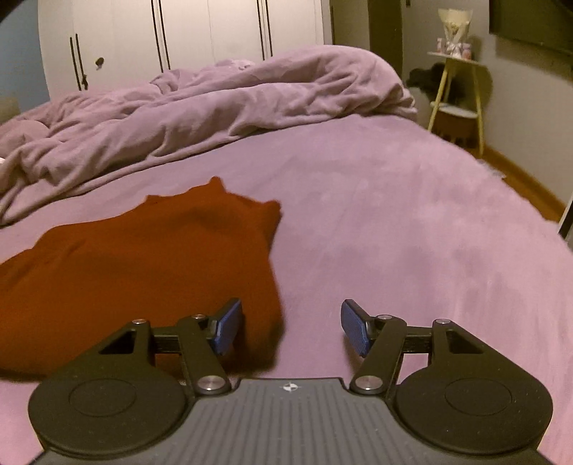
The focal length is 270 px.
The crumpled purple duvet at (214, 107) to the point at (214, 297), how far (inches)? (Use "NOT_FOUND" if it's out of view.) Answer: roughly 18.8 in
hey which is further back, the point at (239, 355) or the small yellow side table
(Use "NOT_FOUND" if it's out of view.) Answer: the small yellow side table
Give me the depth of the point at (352, 121). (in inches) Answer: roughly 21.1 in
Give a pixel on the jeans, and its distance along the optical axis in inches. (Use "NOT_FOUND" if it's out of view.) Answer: NOT_FOUND
